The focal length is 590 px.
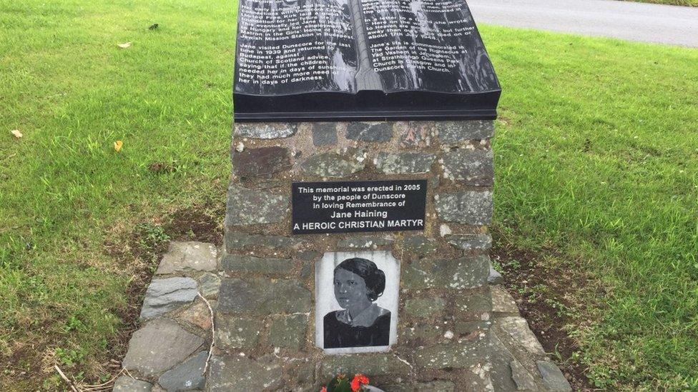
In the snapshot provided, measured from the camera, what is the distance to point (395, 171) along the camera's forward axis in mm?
2445

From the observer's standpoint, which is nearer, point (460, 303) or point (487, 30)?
point (460, 303)

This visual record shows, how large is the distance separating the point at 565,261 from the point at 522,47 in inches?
175

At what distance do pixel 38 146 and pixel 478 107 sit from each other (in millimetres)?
3500

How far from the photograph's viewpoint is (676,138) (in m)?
5.16

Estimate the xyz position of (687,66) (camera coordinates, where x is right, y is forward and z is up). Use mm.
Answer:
(4116, 7121, 1582)

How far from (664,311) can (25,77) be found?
5.51 m

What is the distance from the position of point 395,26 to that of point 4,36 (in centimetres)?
546

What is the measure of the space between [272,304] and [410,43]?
1273 mm

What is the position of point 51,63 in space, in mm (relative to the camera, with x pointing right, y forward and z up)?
(-2943, 5789, 1307)

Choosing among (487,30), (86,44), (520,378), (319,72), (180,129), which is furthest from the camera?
(487,30)

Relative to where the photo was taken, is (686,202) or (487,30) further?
(487,30)

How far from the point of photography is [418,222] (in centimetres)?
252

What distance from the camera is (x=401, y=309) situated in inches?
104

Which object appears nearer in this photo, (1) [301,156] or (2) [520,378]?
(1) [301,156]

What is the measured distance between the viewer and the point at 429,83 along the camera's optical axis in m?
2.35

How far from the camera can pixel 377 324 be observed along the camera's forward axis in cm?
266

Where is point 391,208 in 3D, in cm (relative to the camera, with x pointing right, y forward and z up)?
(18, 248, -5)

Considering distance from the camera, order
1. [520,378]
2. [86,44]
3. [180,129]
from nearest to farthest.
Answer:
1. [520,378]
2. [180,129]
3. [86,44]

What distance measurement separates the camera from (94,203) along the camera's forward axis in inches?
155

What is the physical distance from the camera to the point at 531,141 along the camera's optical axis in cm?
509

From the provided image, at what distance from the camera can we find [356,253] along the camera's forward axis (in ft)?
8.33

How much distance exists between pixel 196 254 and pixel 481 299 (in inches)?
76.5
